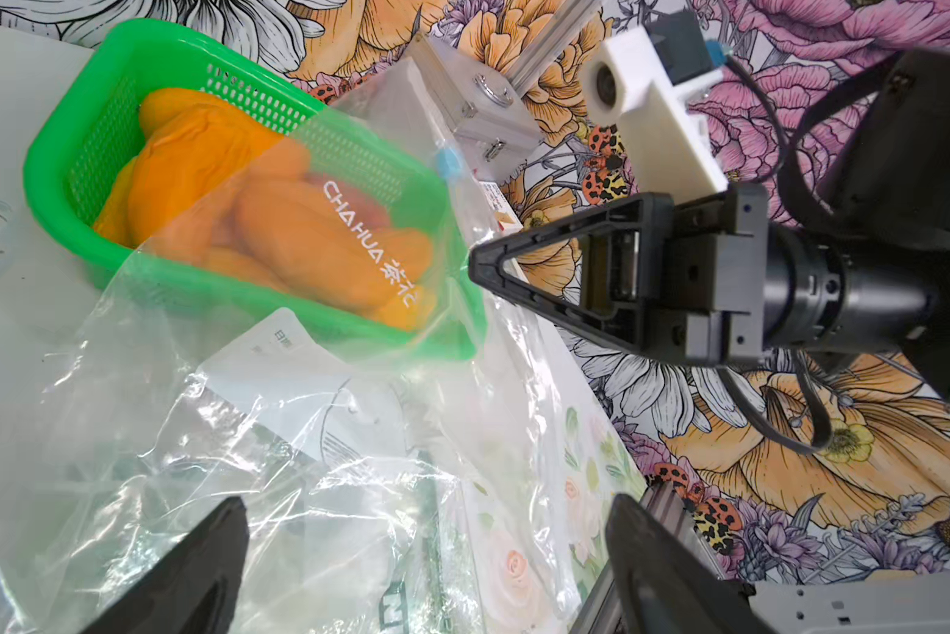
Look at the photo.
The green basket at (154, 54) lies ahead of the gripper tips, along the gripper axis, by 0.352 metres.
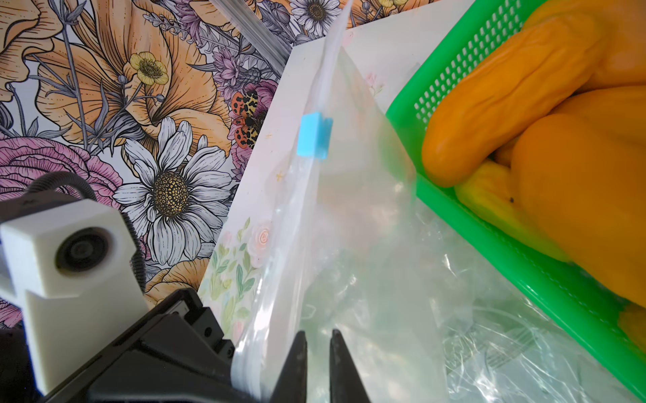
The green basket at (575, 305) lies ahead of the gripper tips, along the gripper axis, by 0.042 metres.
